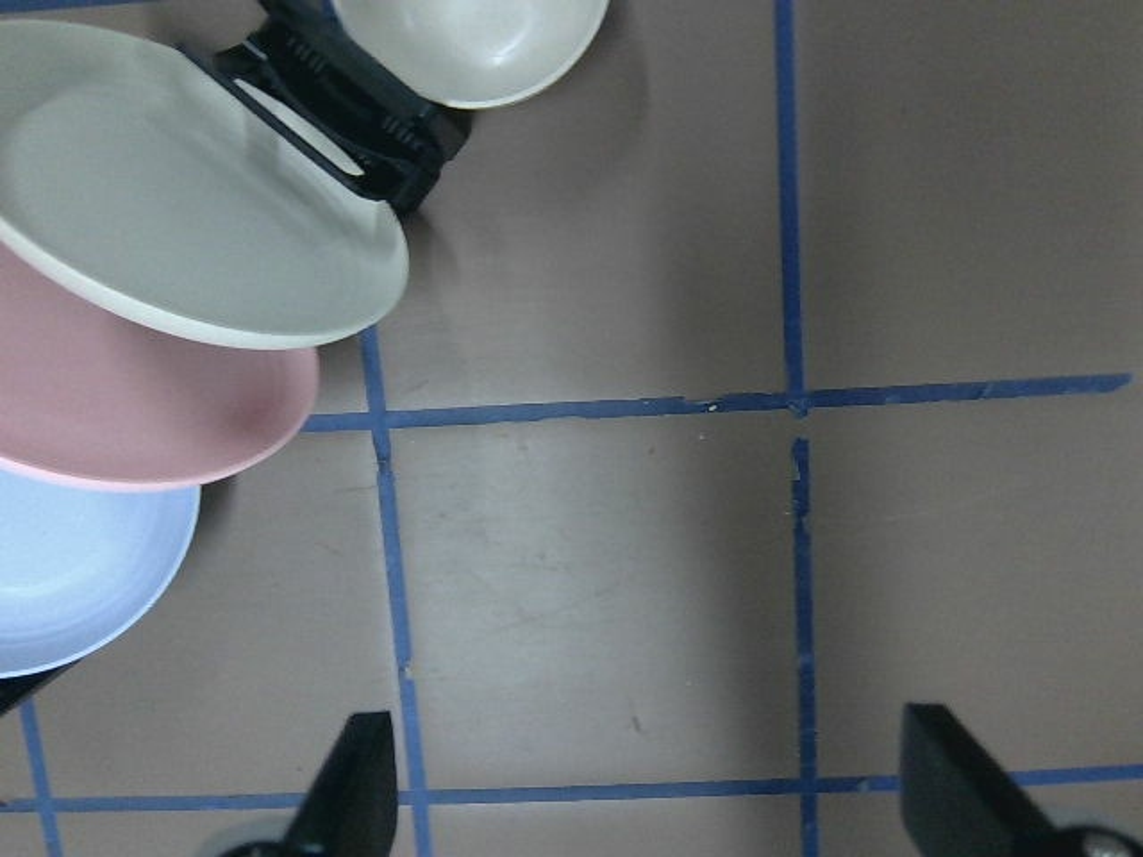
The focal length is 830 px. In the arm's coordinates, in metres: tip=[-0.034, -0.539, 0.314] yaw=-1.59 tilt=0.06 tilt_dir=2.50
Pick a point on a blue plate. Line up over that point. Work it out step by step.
Blue plate: at (90, 557)
Spot straight below the gripper: (618, 443)
Error right in the picture ≈ -0.306 m
Error up in the picture ≈ -0.064 m
Picture right, in the arm's axes = (cos(yaw), sin(yaw)) = (cos(-1.59), sin(-1.59)) = (-0.019, -1.000)
Picture up, in the arm's axes = (-sin(yaw), cos(yaw)) = (1.000, -0.019)
Move = error right * picture right + error up * picture up = -0.306 * (-0.019, -1.000) + (-0.064) * (1.000, -0.019) = (-0.058, 0.307) m
Goal = tip + move = (-0.034, -0.539) + (-0.058, 0.307) = (-0.092, -0.232) m
Length of the move = sqrt((-0.058)^2 + 0.307^2) = 0.312 m
Lined up before moving (within 0.02 m)? 0.312 >= 0.02, so no
